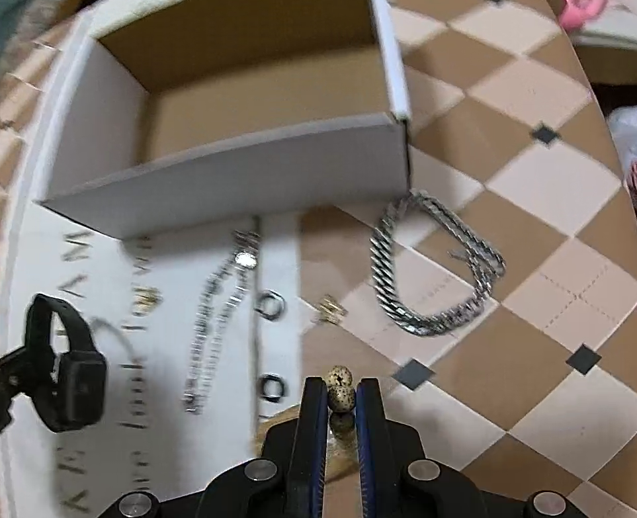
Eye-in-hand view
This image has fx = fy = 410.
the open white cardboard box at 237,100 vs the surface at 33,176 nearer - the open white cardboard box at 237,100
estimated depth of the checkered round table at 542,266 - 175 mm
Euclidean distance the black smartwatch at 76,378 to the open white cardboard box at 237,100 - 184 mm
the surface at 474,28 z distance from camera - 221 mm
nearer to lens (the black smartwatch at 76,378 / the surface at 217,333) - the black smartwatch at 76,378
